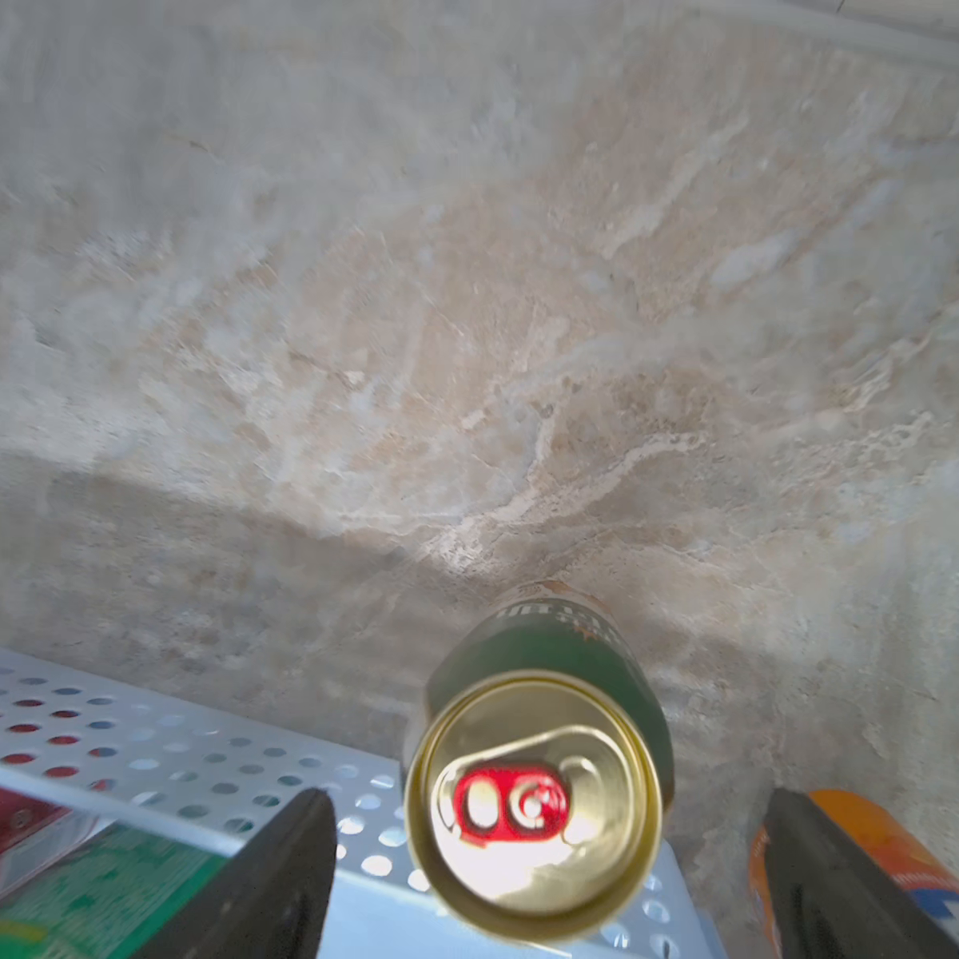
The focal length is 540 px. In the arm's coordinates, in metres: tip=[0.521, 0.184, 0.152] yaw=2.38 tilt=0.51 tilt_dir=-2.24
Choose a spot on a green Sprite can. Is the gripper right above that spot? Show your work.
Green Sprite can: at (537, 750)
Going straight down, the gripper lands at: (555, 771)
Error right in the image: about -0.004 m
Error up in the image: about 0.003 m
Image right, in the arm's axes = (cos(yaw), sin(yaw)) = (cos(2.38), sin(2.38)) = (-0.724, 0.690)
Image up, in the arm's axes = (-sin(yaw), cos(yaw)) = (-0.690, -0.724)
Move = error right * image right + error up * image up = -0.004 * (-0.724, 0.690) + 0.003 * (-0.690, -0.724) = (0.001, -0.005) m
New position = tip + move = (0.521, 0.184) + (0.001, -0.005) = (0.522, 0.179) m
Length of the move = sqrt(0.001^2 + (-0.005)^2) = 0.005 m
Lined up (within 0.02 m)? 0.005 < 0.02, so yes
